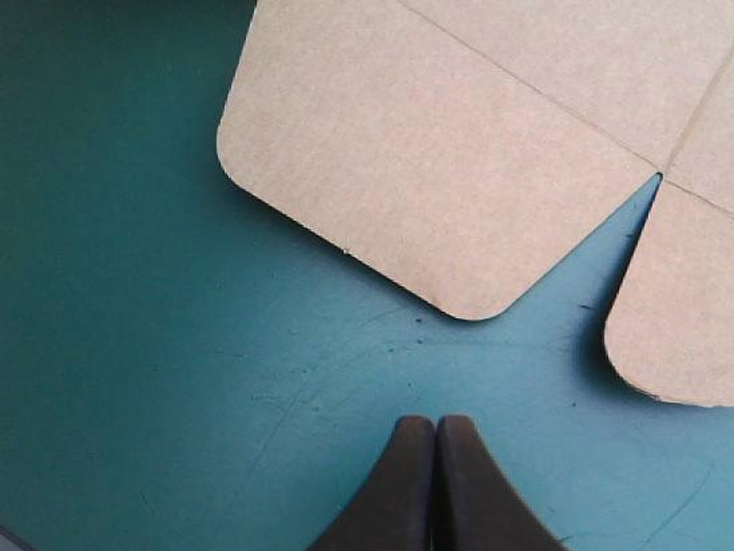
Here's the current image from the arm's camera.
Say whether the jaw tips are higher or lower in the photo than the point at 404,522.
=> higher
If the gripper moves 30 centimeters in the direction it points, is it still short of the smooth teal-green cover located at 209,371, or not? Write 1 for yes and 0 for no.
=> 0
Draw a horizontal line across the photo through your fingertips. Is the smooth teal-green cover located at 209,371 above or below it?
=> above
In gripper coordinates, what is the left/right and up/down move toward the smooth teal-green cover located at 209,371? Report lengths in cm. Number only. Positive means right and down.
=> [-8.5, 4.5]
